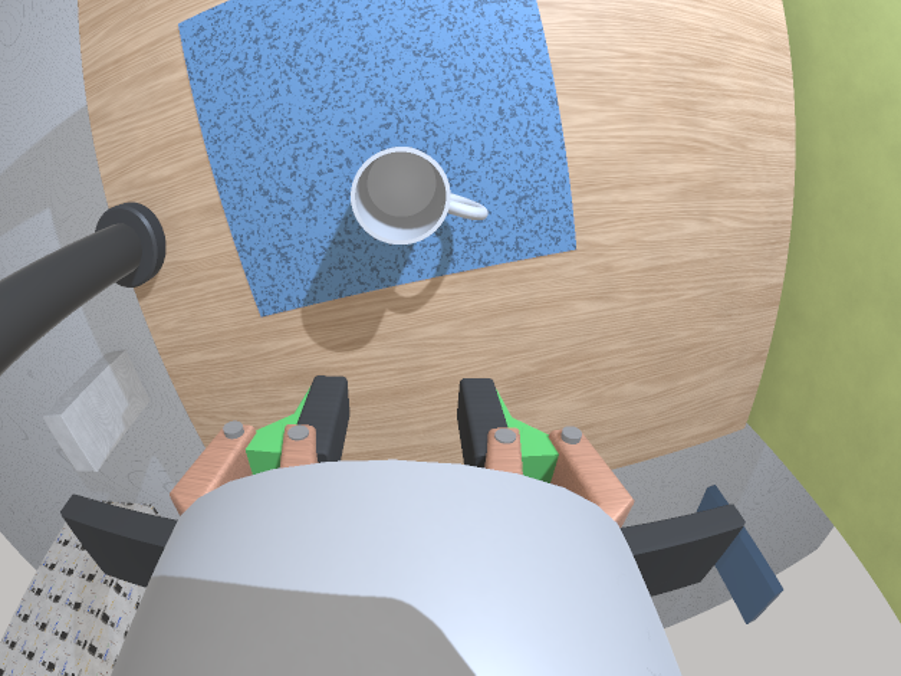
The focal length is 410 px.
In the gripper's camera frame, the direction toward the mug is up.
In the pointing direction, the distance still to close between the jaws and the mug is 282 mm.
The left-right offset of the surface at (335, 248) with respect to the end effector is 71 mm to the left.
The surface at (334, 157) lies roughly 297 mm from the fingertips.
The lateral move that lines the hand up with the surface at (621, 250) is 219 mm to the right.
